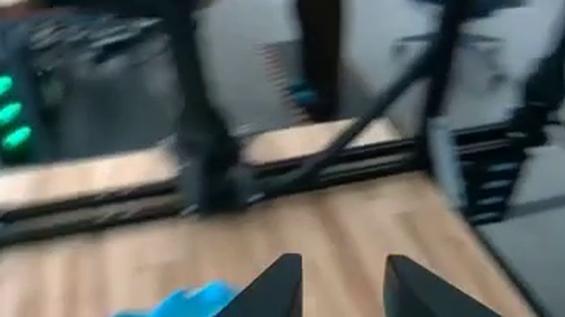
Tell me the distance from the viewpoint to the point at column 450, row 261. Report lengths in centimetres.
73.6 centimetres
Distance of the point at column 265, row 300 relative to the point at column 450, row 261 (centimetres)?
71.7 centimetres
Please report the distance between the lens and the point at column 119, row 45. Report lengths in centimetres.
290.3 centimetres
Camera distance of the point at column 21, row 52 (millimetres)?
2086 millimetres
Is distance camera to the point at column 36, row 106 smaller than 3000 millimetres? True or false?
True
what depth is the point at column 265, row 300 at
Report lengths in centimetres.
7.9 centimetres
